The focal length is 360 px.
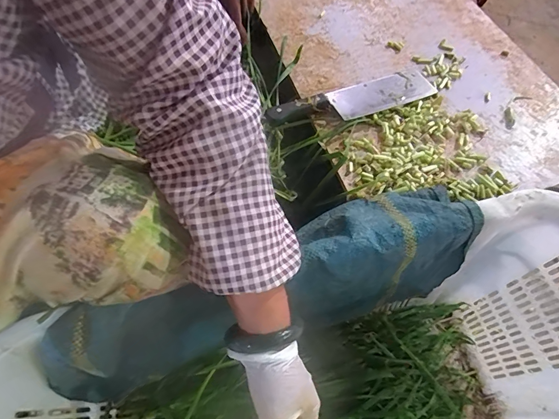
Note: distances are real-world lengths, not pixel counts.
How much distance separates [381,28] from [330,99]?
214 millimetres

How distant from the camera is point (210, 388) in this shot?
541 millimetres

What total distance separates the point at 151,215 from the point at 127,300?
8.9 cm

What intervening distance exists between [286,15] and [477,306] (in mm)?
650

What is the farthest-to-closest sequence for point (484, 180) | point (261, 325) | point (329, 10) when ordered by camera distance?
point (329, 10), point (484, 180), point (261, 325)

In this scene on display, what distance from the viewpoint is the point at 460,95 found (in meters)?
0.564

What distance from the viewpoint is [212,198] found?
0.298m

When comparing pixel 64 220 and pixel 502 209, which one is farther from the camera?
pixel 502 209

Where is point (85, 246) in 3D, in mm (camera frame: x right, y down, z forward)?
(-148, 29, 286)

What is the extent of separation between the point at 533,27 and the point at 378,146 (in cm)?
118.3

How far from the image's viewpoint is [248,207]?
301mm

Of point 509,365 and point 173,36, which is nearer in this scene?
point 173,36

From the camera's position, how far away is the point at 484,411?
0.614 meters

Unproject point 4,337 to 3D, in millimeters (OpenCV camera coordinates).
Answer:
(-254, 119, 353)

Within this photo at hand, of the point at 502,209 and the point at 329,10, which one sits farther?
the point at 329,10

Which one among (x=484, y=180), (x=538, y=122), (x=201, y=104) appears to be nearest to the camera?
(x=201, y=104)

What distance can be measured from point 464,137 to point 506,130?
8.0 cm

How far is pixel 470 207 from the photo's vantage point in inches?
15.58

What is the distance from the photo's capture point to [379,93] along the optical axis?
55.7 centimetres

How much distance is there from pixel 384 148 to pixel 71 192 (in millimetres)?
390

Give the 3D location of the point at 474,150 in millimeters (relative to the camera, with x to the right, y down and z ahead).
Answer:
(291, -88, 509)

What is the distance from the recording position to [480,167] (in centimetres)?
49.2

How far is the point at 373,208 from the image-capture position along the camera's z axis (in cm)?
41.8
